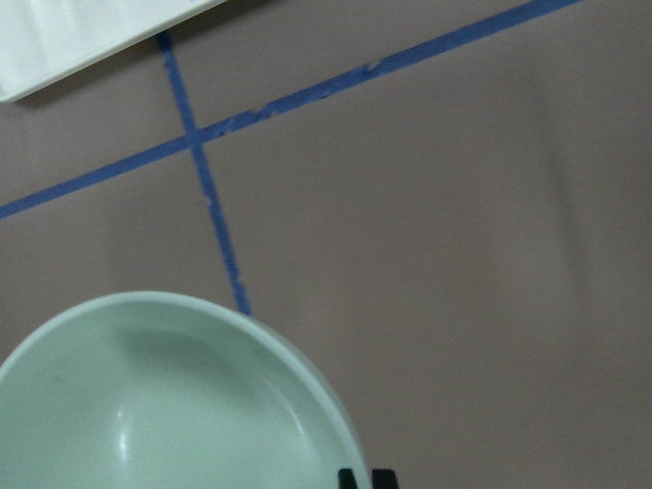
Find the distance between the point at (548, 354) and the camera. Use inches.
Answer: 10.9 inches
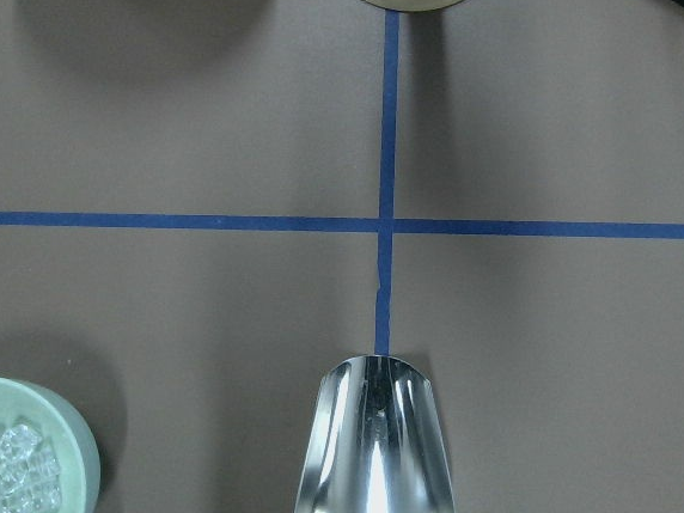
Find the distance between the point at (16, 134) and the camera. Use inches.
Answer: 16.5 inches
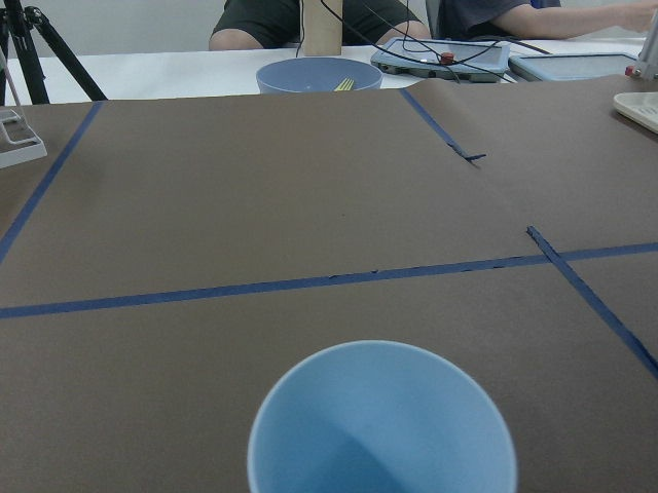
Find the distance between the point at (251, 31) and the camera. Use inches.
Answer: 50.3 inches
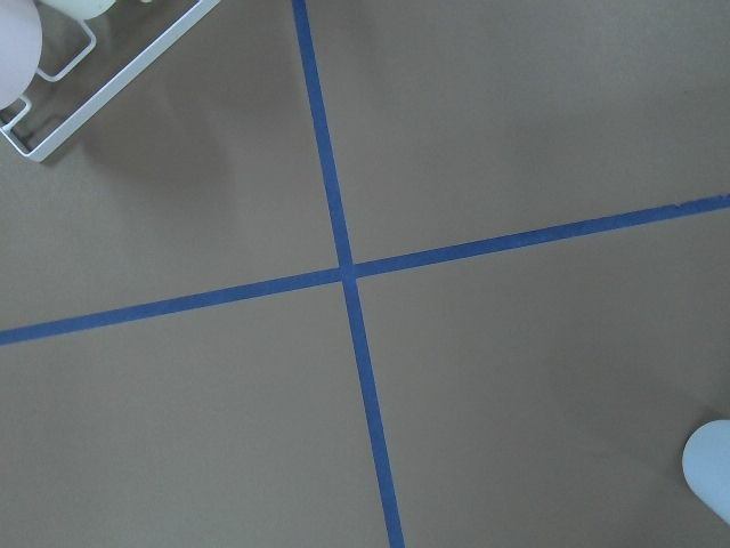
Find the distance between the point at (404, 324) and the camera. Use inches.
Answer: 14.6 inches
